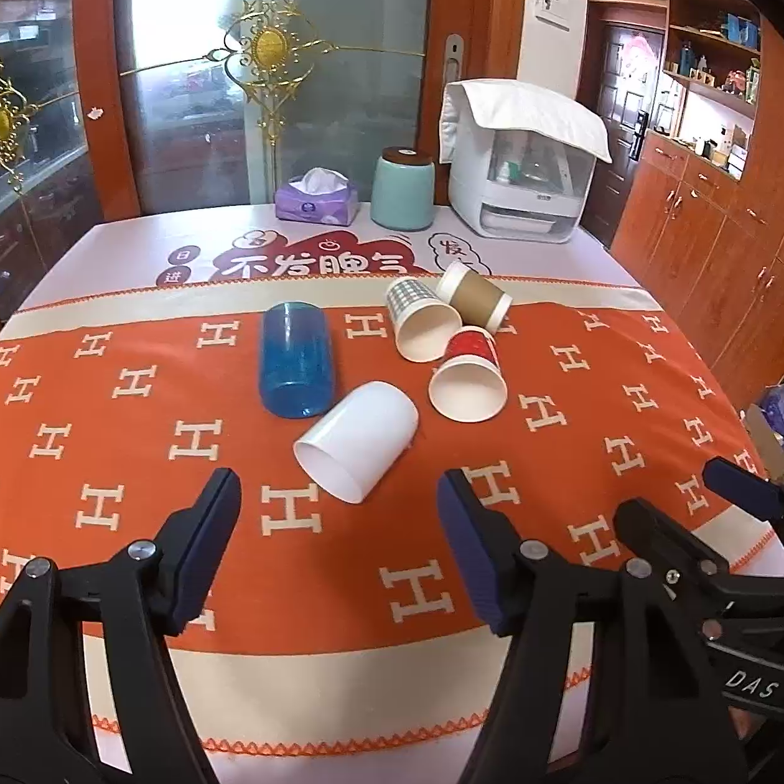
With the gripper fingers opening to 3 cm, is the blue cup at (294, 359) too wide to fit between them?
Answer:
yes
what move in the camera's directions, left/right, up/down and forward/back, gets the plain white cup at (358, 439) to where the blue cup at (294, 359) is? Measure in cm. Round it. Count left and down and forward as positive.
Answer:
[+5, -6, +5]
